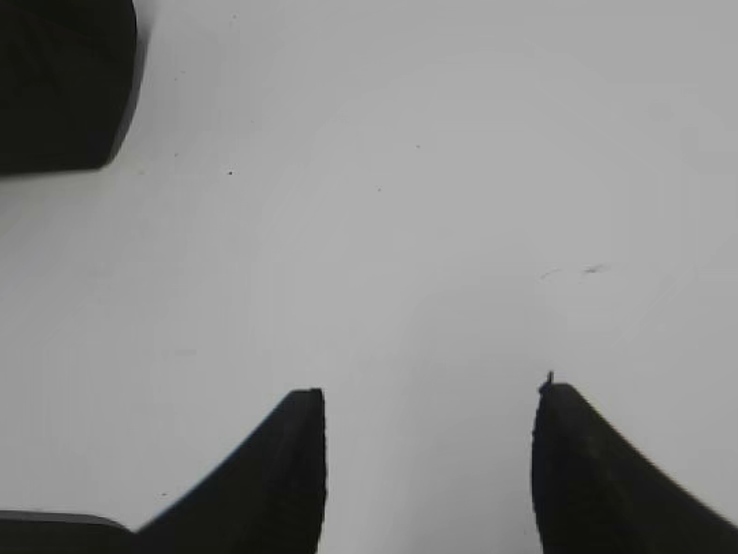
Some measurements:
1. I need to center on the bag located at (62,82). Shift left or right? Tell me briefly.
Measured against the claw, the bag located at (62,82) lies left.
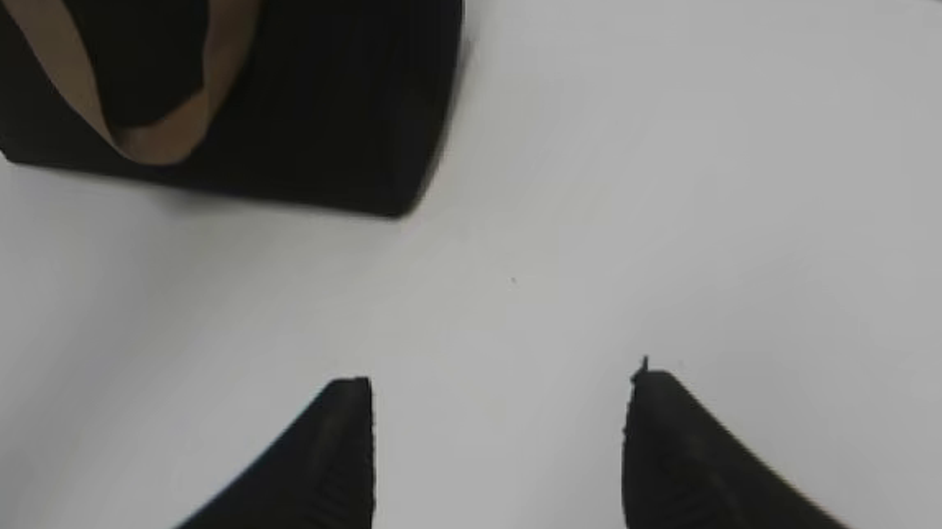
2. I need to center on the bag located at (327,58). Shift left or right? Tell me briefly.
Measured against the claw, the bag located at (327,58) lies left.
